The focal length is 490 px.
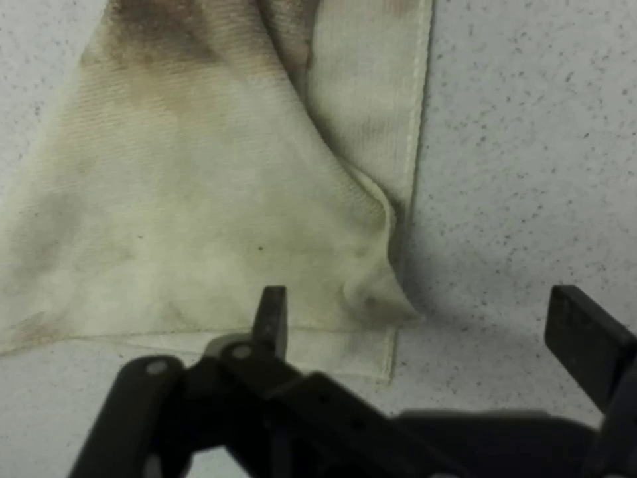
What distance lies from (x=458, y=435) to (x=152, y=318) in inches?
8.56

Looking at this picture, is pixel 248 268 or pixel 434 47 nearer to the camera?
pixel 434 47

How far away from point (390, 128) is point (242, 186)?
73 mm

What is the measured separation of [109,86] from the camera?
22.0 cm

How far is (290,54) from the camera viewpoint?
0.20 meters

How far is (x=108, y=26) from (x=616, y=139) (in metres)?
0.21

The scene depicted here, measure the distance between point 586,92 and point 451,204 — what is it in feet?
0.22

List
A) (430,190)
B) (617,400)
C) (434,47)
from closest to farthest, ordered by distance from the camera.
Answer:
(617,400) → (434,47) → (430,190)

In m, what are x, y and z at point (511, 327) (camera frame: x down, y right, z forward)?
(0.042, 0.092, 0.233)

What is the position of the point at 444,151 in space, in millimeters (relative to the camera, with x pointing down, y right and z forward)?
(-37, 53, 204)

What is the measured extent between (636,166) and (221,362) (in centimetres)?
17.8

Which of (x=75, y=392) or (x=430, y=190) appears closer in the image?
(x=430, y=190)

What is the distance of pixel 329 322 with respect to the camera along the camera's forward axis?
24.8 centimetres

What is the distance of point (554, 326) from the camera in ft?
0.51

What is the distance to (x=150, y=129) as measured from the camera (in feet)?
0.73

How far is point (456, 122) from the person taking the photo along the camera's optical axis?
0.20 m

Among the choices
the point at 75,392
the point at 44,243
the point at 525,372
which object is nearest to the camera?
the point at 525,372

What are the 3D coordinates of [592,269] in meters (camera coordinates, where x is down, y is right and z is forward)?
(0.014, 0.120, 0.214)

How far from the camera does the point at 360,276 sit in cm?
23.2

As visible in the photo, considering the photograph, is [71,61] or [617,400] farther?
[71,61]

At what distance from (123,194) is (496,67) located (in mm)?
179

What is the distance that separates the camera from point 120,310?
274 mm

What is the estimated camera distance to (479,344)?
0.24 m
